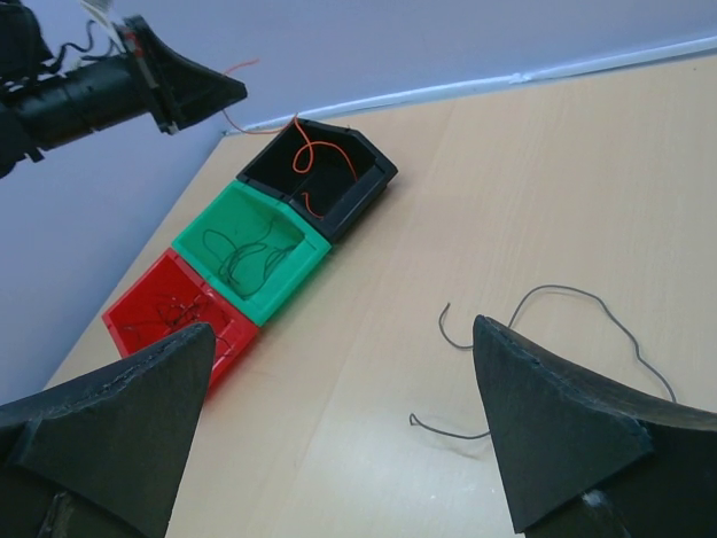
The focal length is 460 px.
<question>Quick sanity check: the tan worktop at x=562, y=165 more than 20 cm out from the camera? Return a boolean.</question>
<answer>true</answer>
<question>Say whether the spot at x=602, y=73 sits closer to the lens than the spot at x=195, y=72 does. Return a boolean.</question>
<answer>false</answer>
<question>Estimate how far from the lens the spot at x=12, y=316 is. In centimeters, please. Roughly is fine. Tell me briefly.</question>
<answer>Estimated at 69 cm.</answer>
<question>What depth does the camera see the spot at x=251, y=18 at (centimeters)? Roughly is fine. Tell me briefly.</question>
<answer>68 cm, roughly.</answer>
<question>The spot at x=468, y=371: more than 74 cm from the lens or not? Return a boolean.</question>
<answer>false</answer>
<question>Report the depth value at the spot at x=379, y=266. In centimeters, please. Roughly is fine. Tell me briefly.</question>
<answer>The depth is 49 cm.</answer>
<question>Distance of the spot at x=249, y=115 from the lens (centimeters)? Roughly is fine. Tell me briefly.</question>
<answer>Around 88 cm.</answer>
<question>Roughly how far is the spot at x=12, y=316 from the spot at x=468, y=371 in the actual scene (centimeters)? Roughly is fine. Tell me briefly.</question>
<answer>70 cm or so.</answer>
